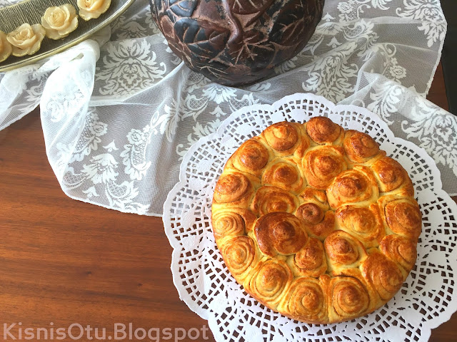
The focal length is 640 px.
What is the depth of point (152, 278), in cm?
75.6
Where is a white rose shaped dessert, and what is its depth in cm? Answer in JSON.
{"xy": [26, 39], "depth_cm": 85.0}
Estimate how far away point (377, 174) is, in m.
0.732
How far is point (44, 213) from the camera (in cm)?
79.7
